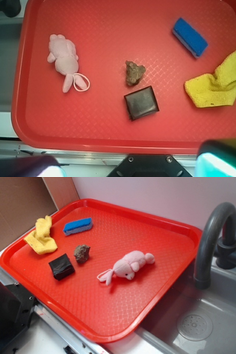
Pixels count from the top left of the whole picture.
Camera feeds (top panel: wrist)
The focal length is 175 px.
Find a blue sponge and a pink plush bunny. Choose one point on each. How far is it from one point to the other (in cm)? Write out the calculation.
Blue sponge: at (190, 36), depth ≈ 29.1 cm
Pink plush bunny: at (64, 61), depth ≈ 27.0 cm
Gap across the image ≈ 20.9 cm
Depth gap = 29.1 - 27.0 = 2.1 cm
Total distance = sqrt(gap across the image^2 + depth gap^2) = sqrt(20.9^2 + 2.1^2) = 21.0 cm
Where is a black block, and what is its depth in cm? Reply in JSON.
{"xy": [141, 102], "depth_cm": 27.3}
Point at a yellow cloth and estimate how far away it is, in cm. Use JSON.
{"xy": [223, 79], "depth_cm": 26.9}
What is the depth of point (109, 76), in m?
0.30
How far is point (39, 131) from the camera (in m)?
0.29
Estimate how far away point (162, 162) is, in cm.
26.8
